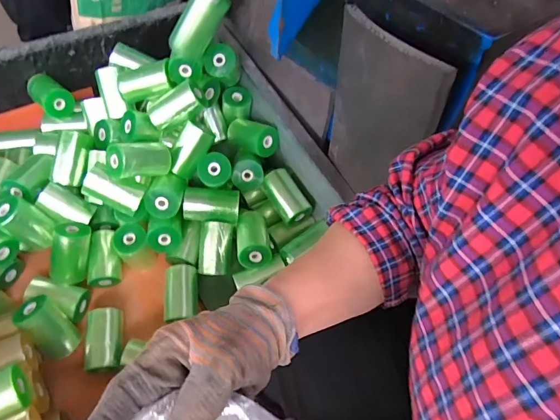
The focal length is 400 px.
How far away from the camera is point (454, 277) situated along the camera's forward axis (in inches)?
10.04

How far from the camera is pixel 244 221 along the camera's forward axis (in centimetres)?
81.5

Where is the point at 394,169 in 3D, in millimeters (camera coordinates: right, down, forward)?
(100, -36, 367)

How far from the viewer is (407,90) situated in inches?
20.01

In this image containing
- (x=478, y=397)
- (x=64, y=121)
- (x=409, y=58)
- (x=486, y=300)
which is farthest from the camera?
(x=64, y=121)

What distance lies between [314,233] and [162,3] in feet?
2.38

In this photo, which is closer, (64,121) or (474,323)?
(474,323)

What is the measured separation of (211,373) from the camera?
0.23 m

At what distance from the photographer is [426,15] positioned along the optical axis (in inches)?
21.41

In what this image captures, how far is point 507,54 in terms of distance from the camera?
9.63 inches

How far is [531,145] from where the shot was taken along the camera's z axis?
21.9 cm

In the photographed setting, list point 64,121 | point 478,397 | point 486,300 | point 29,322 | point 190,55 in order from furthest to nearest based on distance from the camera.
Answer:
point 64,121 > point 190,55 > point 29,322 > point 486,300 > point 478,397

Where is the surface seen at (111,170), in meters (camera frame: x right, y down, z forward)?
(-0.320, -0.075, 0.737)

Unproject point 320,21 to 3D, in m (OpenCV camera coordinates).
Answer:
(0.067, -0.319, 0.690)

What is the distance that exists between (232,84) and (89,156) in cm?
34.8

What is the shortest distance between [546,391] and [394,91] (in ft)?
1.36

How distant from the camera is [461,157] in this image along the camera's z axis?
0.827 feet

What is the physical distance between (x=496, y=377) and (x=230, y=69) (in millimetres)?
757

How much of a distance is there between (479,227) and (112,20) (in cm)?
96.6

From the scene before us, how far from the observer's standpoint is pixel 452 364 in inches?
9.22

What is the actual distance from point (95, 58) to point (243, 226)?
54.3 cm

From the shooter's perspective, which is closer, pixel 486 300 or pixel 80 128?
pixel 486 300

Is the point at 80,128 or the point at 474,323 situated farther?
the point at 80,128
